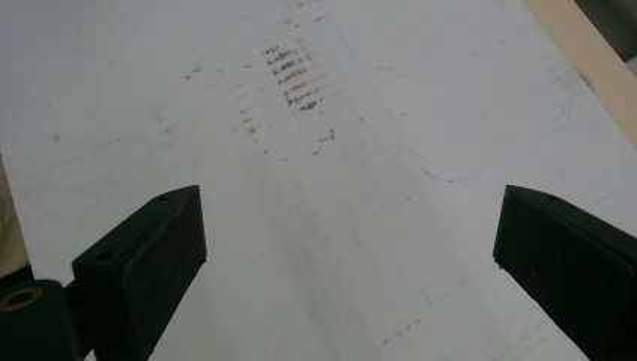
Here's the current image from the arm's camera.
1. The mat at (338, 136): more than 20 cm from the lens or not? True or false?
True
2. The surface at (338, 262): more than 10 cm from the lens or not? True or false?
True
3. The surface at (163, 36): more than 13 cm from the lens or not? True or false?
True
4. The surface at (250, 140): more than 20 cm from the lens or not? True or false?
True
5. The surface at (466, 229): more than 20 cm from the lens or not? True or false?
True
